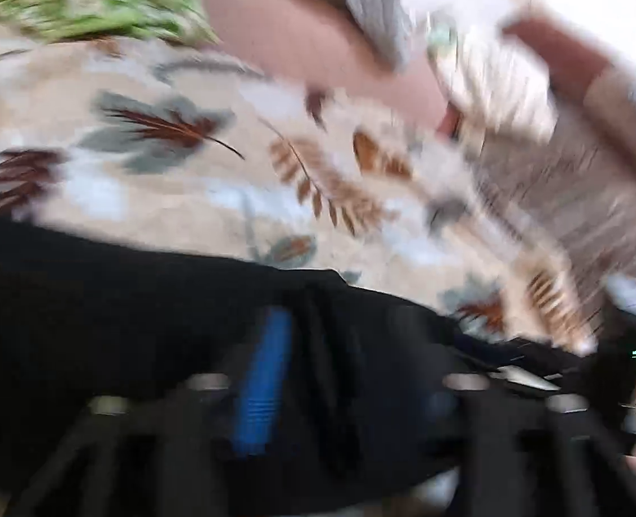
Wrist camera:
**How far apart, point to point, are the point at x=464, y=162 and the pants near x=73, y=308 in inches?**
Just about 31.7 in.

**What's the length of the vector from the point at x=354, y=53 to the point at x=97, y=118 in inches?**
Somewhere around 20.0 in.

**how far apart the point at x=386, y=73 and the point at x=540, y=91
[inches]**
The distance is about 16.7 in.

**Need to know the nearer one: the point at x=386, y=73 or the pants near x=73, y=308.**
Looks like the pants near x=73, y=308.

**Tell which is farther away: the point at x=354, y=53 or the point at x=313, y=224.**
I'd go with the point at x=354, y=53.

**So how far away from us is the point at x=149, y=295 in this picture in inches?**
6.2 in.

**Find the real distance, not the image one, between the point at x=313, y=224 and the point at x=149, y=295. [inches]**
Around 6.9 in.

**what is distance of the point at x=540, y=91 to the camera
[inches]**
Around 26.3 in.

